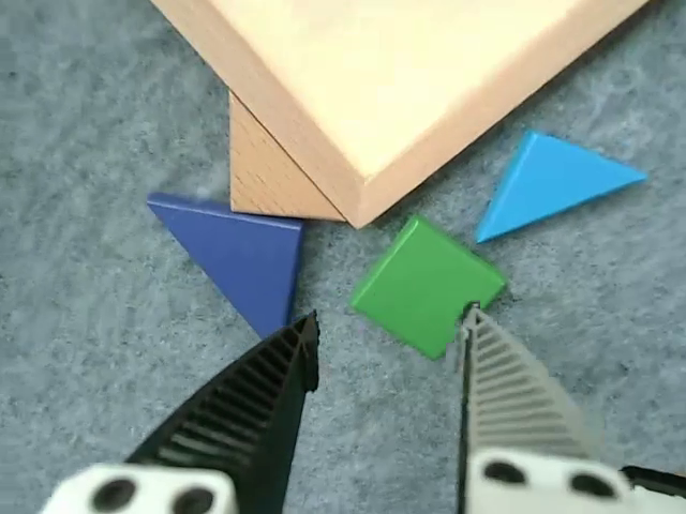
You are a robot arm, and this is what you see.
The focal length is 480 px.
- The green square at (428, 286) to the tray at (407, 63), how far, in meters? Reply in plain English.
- The green square at (428, 286) and the tray at (407, 63) are 0.063m apart.
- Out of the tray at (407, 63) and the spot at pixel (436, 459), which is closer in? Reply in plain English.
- Looking at the tray at (407, 63) and the spot at pixel (436, 459), the camera sits closer to the tray at (407, 63).
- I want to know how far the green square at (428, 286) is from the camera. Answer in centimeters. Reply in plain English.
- The green square at (428, 286) appears at a camera distance of 14.3cm.
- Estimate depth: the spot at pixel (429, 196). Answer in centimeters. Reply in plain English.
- From the lens, the spot at pixel (429, 196) is about 14.6cm away.
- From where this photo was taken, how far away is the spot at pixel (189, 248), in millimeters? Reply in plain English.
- The camera is separated from the spot at pixel (189, 248) by 147mm.
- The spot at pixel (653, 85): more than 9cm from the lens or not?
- Yes
